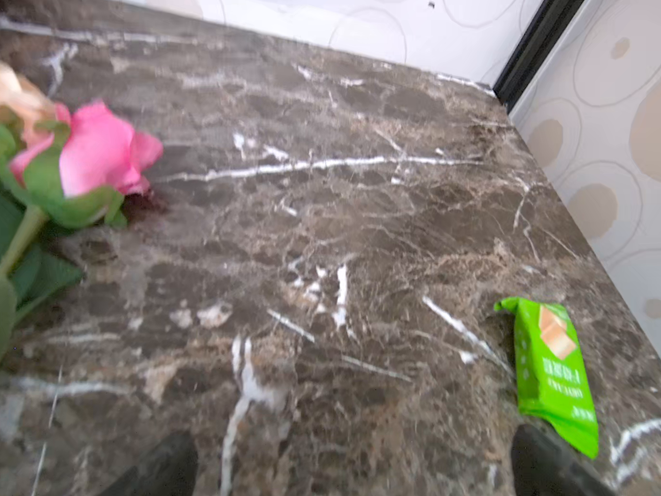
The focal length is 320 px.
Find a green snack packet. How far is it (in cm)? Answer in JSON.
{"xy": [554, 393], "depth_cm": 16.9}
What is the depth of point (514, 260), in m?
0.250
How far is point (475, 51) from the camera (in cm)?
42.7
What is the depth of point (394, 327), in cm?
19.0
